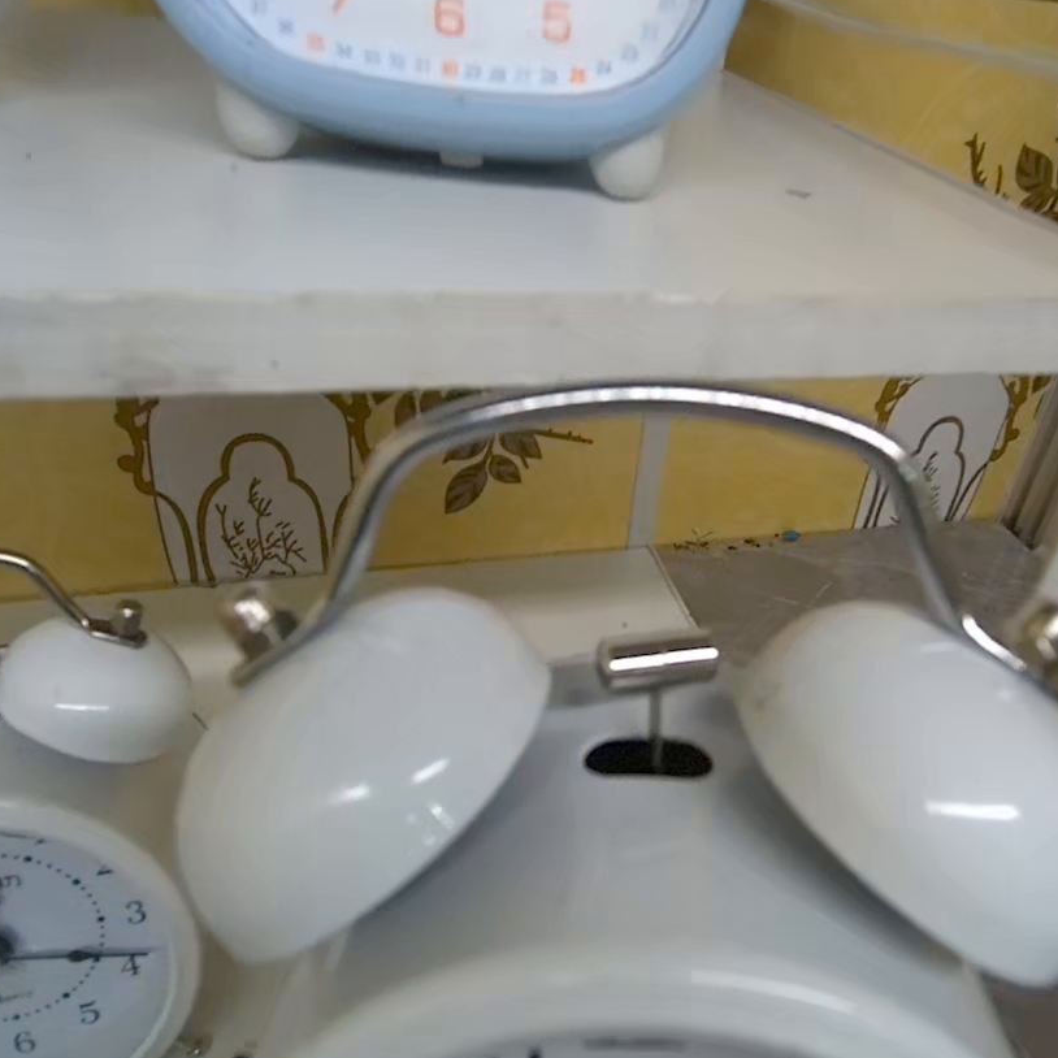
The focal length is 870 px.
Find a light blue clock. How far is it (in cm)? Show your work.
Position in the image: (465, 14)
Edge pixels: (187, 35), (729, 35)
Size in pixels = 729 − 187 = 542 px
True size ≈ 7.8 cm
Depth = focal length × true size ÷ size in pixels = 870 × 7.8 ÷ 542 = 12.5 cm
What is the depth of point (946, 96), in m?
0.591
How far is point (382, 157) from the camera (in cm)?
14.5
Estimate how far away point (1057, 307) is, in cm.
13.4
